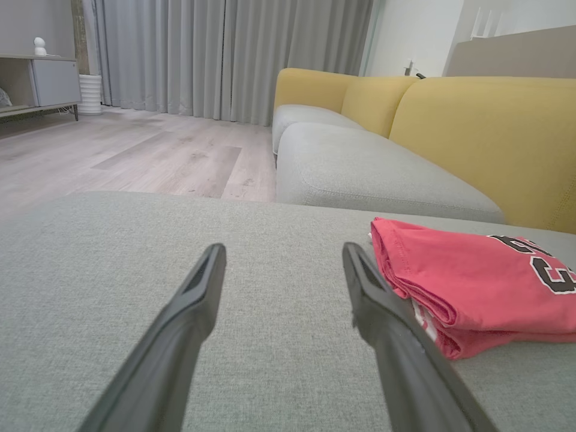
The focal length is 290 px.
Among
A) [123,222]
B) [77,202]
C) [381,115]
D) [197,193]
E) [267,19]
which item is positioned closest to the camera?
[123,222]

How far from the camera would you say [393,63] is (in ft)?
7.955

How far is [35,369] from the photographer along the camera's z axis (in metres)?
0.167

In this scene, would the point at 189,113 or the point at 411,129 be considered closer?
the point at 411,129

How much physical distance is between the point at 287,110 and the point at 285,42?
4.935 ft

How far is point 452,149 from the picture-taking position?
1.065 meters

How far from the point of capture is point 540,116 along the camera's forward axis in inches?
28.94

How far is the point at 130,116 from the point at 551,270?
3396 mm

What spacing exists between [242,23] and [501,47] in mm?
2647

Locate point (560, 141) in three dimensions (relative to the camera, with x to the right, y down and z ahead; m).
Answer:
(0.633, -0.175, 0.675)

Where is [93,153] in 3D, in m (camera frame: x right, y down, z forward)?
(-1.156, -0.375, 1.716)

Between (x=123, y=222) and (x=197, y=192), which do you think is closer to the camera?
(x=123, y=222)

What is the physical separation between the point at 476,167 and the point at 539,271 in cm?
77.5

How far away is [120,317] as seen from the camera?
21.1 cm

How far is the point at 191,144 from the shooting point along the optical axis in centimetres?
220.7

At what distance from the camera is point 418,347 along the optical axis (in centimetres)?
6.4

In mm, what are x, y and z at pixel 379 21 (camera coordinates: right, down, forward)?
(881, -1878, 2869)

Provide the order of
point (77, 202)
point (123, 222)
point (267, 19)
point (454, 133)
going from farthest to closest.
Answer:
point (267, 19)
point (454, 133)
point (77, 202)
point (123, 222)

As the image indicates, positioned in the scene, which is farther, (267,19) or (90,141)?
(267,19)

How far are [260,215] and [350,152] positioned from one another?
62.0cm

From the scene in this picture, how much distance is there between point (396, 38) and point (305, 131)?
1768mm

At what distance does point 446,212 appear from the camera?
704 mm

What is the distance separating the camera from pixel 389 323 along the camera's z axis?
7.1 cm
